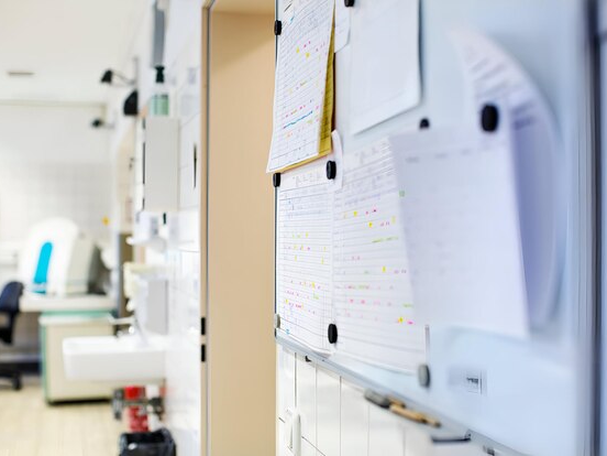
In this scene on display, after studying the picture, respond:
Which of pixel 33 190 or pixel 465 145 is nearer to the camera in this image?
pixel 465 145

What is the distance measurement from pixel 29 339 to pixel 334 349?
23.1 ft

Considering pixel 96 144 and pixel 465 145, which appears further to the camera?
pixel 96 144

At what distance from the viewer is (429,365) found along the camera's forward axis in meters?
1.05

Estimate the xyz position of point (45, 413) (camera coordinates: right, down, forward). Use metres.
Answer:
(-1.95, 1.40, 5.79)

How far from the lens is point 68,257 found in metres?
6.83

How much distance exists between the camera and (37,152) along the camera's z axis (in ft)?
25.4

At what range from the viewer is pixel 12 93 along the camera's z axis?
24.0ft

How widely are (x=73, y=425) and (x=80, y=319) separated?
3.27 feet

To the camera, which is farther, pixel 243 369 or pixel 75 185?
pixel 75 185

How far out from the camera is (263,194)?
2.79 m

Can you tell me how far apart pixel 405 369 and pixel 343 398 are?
1.14 ft

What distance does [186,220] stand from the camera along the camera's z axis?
3.22 metres

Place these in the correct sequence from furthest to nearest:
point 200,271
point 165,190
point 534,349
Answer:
1. point 165,190
2. point 200,271
3. point 534,349

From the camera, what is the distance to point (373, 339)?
121cm

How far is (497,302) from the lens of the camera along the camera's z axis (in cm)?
83

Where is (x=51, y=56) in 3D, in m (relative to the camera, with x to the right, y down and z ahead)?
(-1.94, -1.31, 5.88)

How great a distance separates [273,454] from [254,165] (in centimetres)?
107

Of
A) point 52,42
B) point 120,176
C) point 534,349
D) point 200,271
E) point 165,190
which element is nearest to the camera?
point 534,349

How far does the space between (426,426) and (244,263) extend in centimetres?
187

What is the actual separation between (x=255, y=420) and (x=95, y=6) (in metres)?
2.96

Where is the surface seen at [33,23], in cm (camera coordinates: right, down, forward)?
(-175, -133, 497)

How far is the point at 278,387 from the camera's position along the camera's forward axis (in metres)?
1.96
